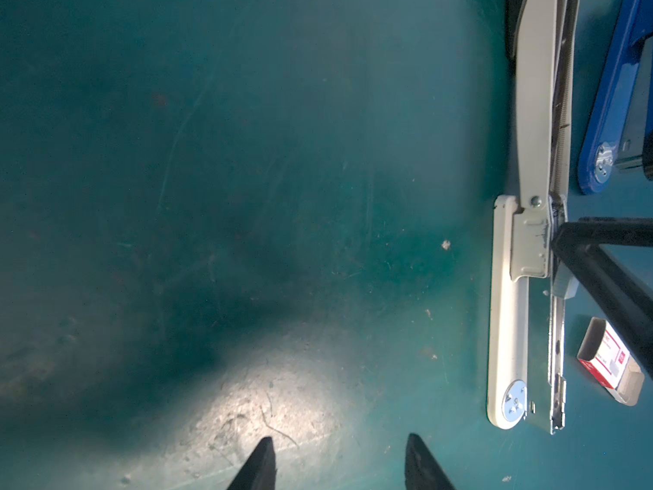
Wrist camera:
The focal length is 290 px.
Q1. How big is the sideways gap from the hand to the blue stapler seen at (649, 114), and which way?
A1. Approximately 21.0 centimetres to the right.

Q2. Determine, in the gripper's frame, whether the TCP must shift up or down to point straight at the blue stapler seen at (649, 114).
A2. Move the gripper up.

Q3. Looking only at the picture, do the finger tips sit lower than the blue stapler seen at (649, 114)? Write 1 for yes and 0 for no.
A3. 1.

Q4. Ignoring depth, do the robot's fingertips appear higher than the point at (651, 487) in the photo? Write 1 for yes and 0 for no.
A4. 1.

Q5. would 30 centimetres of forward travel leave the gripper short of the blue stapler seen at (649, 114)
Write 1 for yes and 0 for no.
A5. 0

